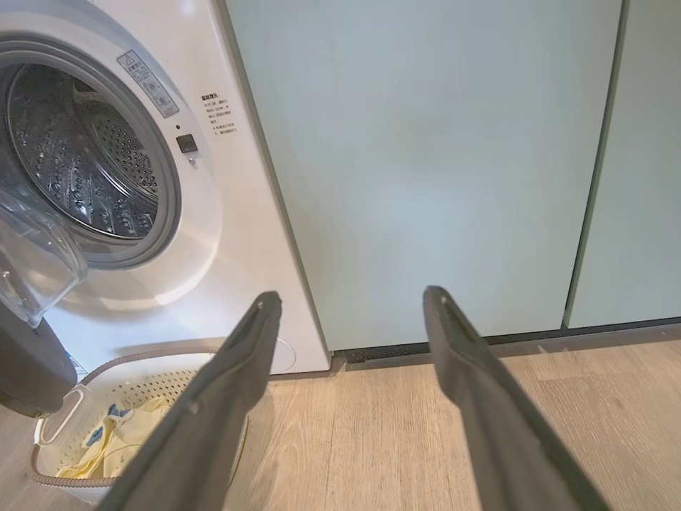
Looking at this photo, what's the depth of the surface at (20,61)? Approximately 421 mm
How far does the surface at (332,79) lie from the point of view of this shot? Approximately 396 mm
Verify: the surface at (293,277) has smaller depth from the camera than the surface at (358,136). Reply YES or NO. NO
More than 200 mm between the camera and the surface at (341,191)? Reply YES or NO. YES
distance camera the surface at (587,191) Approximately 451 mm
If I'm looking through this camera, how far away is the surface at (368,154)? Approximately 441 mm
